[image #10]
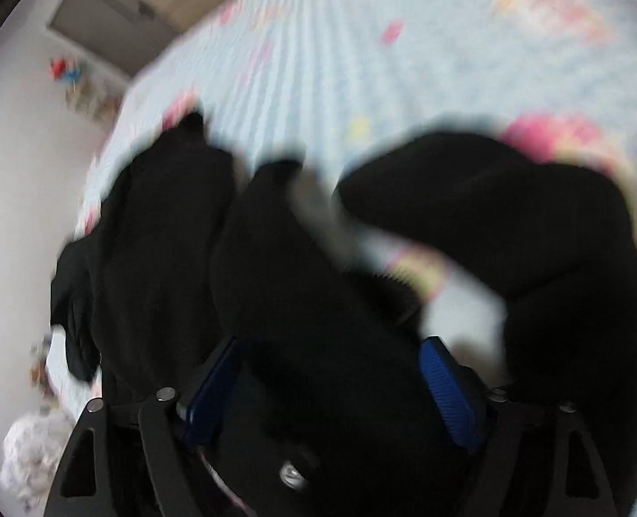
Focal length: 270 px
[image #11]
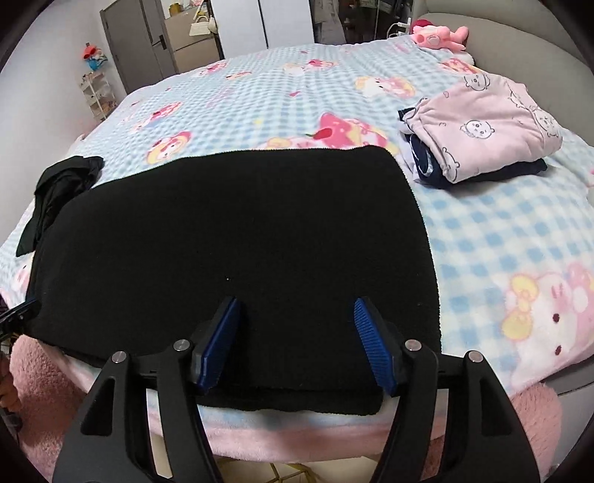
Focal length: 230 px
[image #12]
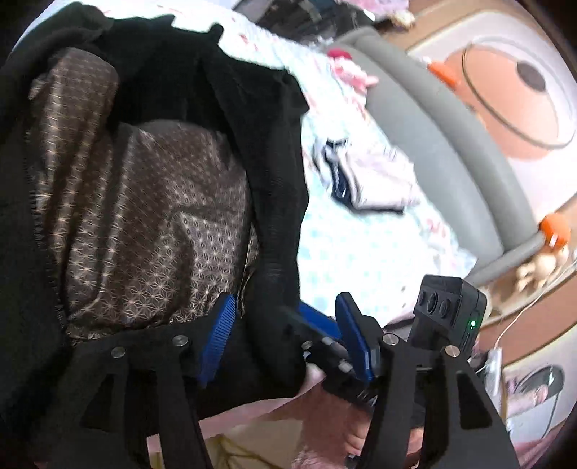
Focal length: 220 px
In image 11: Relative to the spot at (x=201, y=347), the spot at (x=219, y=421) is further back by 4.1 cm.
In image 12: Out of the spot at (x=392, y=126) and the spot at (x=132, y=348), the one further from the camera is the spot at (x=392, y=126).
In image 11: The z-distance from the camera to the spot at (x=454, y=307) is 14.2 cm.
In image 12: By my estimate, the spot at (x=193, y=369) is 6.0 cm from the camera.
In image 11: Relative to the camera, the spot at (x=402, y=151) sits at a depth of 26.1 cm.
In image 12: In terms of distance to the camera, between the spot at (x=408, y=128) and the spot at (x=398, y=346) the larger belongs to the spot at (x=408, y=128).
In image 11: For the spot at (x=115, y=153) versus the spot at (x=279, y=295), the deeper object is the spot at (x=115, y=153).
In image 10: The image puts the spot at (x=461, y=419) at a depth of 6.6 cm.
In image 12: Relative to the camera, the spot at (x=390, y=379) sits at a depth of 5.5 cm.
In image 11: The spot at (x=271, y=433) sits 10.7 cm from the camera.
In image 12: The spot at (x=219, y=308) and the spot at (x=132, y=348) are 4.5 cm apart.
